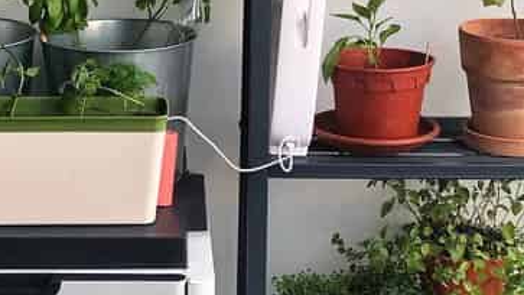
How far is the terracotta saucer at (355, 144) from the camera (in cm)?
200.4
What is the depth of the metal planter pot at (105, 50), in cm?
208.4
